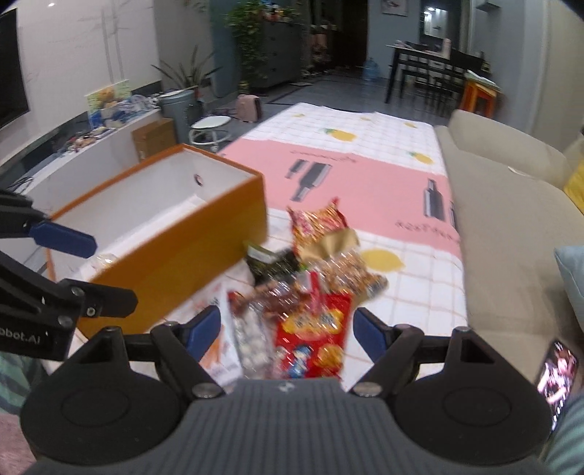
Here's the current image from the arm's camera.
I'd like the distance from the camera to the red packet seen at x=313, y=329. (Unit: centimetres) Round it.
24
I'd like the distance from the camera to the small packet seen at x=103, y=259. (Unit: centimetres) Round it.
33
I'd like the distance from the camera to the spot at pixel x=351, y=358. (Unit: centimetres) Round it.
24
I'd like the distance from the camera to the spot at pixel x=254, y=116. (Unit: centimetres) Round it.
179
I'd like the distance from the camera to the spot at pixel x=416, y=346. (Unit: centimetres) Round it.
7
I'd like the distance from the camera to the spot at pixel x=339, y=60. (Unit: centimetres) Round it.
411
Estimate how far from the lens the spot at pixel x=70, y=143 is. (Unit: centimetres) Round it.
111
The spot at pixel x=262, y=363: more than 55 centimeters from the lens or not?
No
